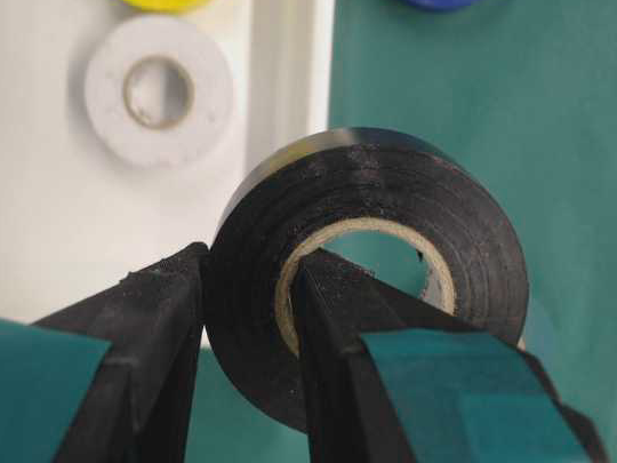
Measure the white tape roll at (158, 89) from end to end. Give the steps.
Real span ≈ 7.5 cm
Opposite edges: (158, 15), (158, 164)
Span in the image = 164 - 15 = 149 px
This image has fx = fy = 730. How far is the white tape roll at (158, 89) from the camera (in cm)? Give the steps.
Depth = focal length · real span / span in the image = 730 · 7.5 / 149 = 36.7 cm
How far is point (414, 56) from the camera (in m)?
0.383
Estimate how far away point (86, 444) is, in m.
0.074
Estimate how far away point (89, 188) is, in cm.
40.2
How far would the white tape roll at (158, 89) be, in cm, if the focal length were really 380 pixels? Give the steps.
Depth = focal length · real span / span in the image = 380 · 7.5 / 149 = 19.1 cm
